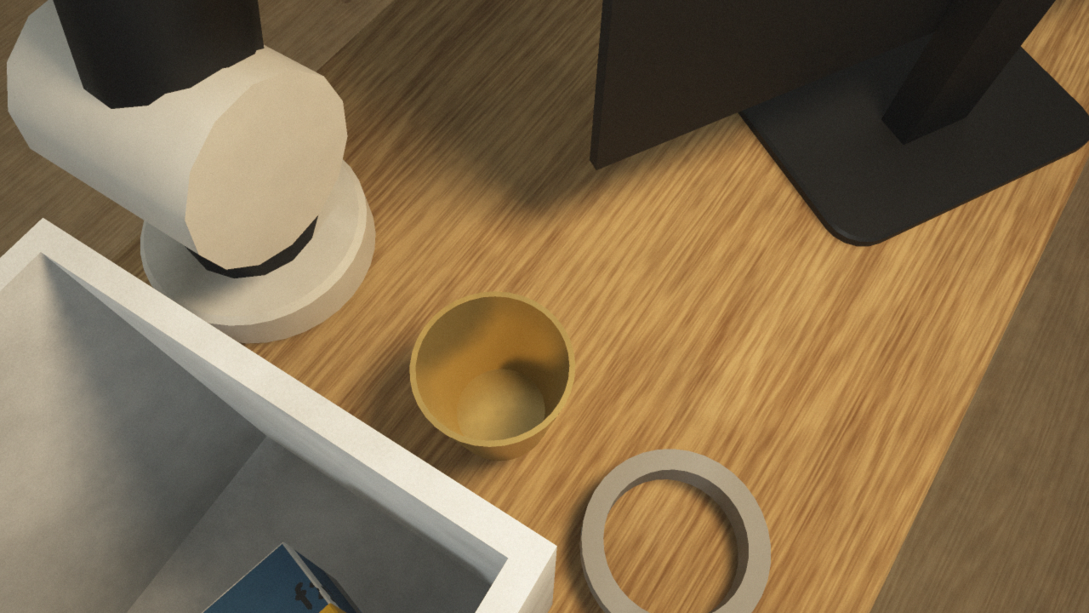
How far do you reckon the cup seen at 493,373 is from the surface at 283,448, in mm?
129 mm.
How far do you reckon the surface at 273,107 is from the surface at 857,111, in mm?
397 mm.
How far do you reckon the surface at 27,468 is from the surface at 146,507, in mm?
90 mm.
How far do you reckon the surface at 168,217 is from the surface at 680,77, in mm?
253 mm.
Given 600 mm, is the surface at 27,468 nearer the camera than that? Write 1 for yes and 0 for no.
1
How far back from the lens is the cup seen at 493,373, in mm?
454 mm.
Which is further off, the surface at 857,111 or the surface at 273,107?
The surface at 857,111.
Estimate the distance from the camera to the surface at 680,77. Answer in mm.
377 mm.
